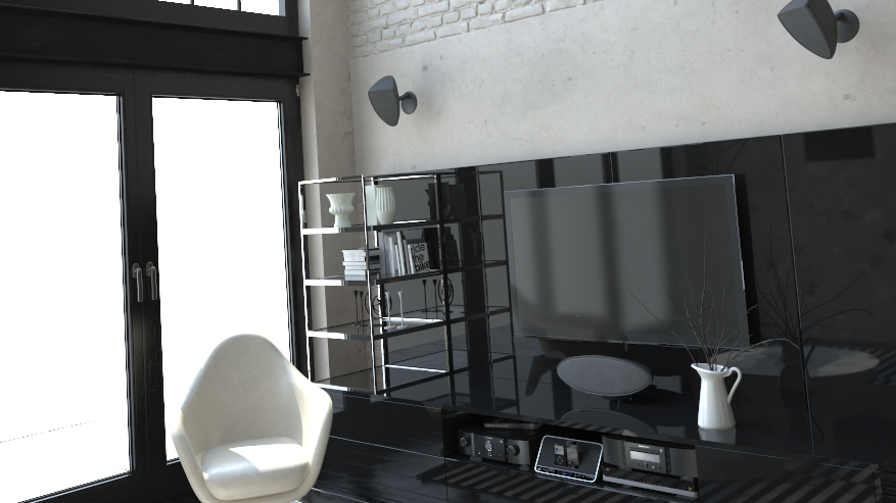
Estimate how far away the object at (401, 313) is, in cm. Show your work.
Edge pixels: (400, 290), (403, 326)
Actual span ≈ 20.5 cm
Apparent span = √((403 − 400)² + (326 − 290)²) = 36 px
Focal length ≈ 900 px
Depth = focal length × actual span / apparent span = 900 × 20.5 / 36 = 512.5 cm
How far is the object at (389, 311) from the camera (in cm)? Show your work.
Edge pixels: (386, 291), (394, 327)
Actual span ≈ 20.8 cm
Apparent span = √((394 − 386)² + (327 − 291)²) = 37 px
Depth = focal length × actual span / apparent span = 900 × 20.8 / 37 = 505.9 cm
